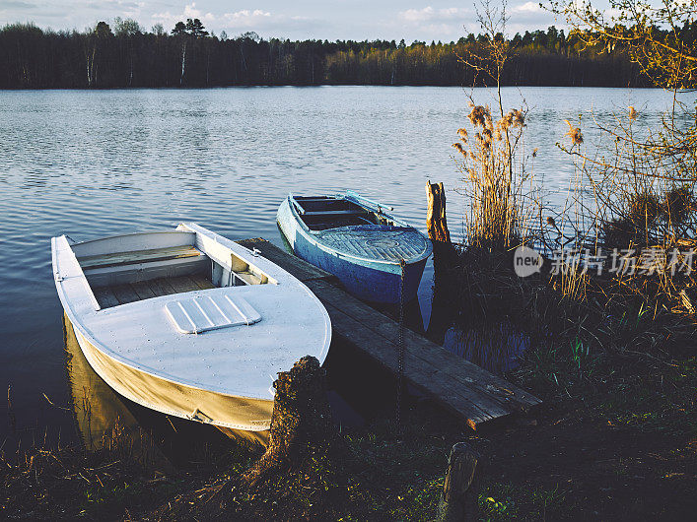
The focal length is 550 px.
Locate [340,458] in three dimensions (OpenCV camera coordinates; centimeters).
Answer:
(-5, 119, 333)

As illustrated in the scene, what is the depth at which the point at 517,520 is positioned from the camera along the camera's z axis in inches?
127

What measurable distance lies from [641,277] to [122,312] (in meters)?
6.14

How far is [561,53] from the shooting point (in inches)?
2354

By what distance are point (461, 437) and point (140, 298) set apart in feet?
14.2

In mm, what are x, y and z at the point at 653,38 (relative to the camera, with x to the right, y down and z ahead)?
(3126, -2283, 5720)

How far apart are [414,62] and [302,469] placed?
7211cm

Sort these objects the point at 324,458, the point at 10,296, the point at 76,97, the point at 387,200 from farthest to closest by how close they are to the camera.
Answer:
the point at 76,97, the point at 387,200, the point at 10,296, the point at 324,458

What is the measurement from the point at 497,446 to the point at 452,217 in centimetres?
905

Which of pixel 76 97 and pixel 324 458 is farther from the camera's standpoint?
pixel 76 97

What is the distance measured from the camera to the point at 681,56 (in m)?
5.41

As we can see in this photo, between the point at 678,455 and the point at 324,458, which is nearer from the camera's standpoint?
the point at 324,458

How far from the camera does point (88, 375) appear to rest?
21.0 ft

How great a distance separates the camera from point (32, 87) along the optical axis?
53.1m

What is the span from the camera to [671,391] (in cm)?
494

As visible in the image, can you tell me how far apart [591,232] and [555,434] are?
234 inches

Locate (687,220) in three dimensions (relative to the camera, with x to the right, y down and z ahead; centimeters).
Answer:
(442, -53, 727)

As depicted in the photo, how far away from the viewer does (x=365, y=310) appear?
735cm

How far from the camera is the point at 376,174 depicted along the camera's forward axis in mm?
18599

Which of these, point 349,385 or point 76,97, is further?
point 76,97

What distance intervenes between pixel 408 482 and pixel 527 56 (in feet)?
218

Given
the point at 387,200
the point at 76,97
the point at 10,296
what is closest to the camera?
the point at 10,296

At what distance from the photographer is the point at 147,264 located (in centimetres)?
757
